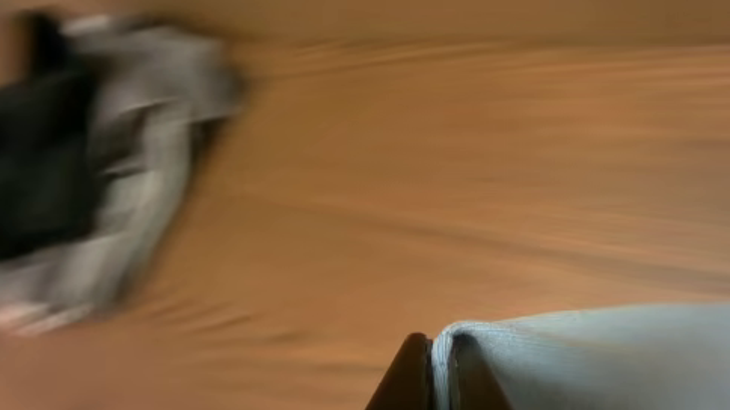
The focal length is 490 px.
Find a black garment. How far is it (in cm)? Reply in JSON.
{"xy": [29, 175], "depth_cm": 38.3}
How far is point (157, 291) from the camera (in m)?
0.40
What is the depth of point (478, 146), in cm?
35.8
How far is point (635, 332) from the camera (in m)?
0.27
